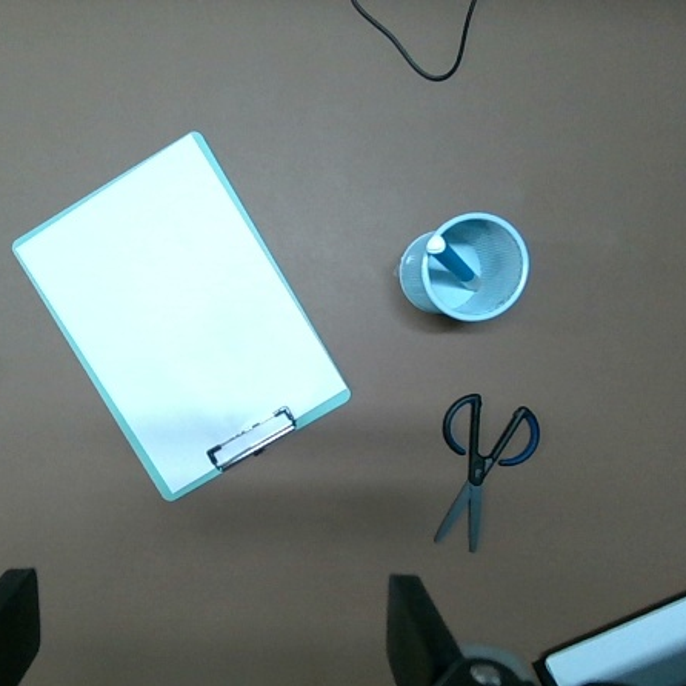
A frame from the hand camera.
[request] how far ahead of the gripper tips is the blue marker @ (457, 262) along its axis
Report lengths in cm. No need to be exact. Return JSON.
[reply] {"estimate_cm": 37}
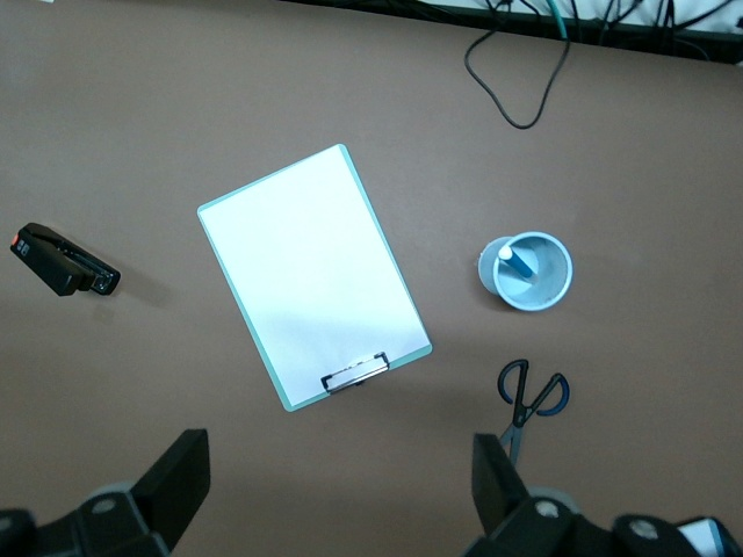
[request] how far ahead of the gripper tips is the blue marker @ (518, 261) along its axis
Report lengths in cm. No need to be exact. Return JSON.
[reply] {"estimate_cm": 37}
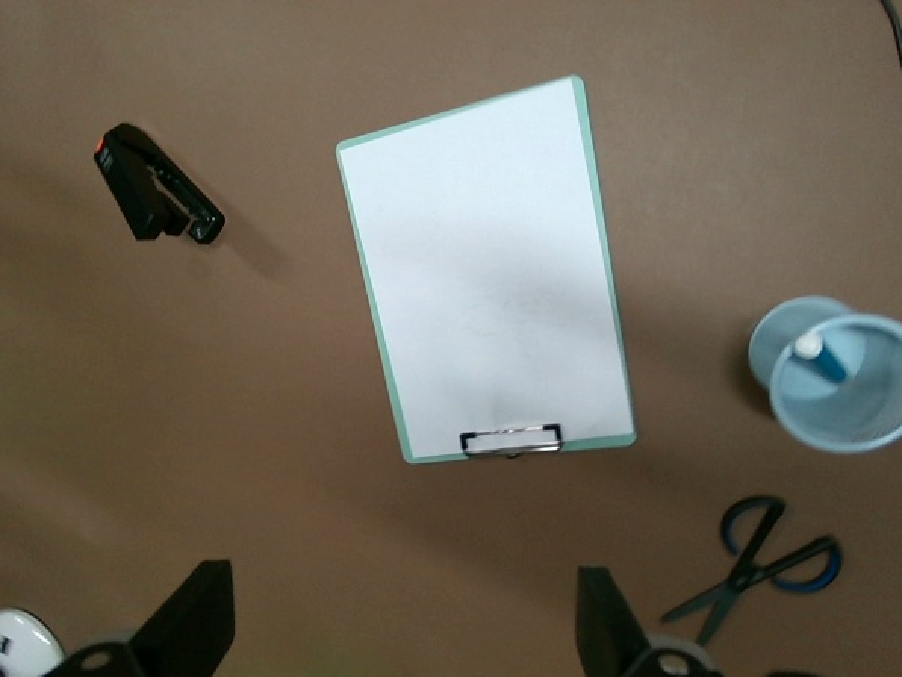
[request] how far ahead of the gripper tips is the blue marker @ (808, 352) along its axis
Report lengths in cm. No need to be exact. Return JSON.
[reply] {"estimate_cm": 19}
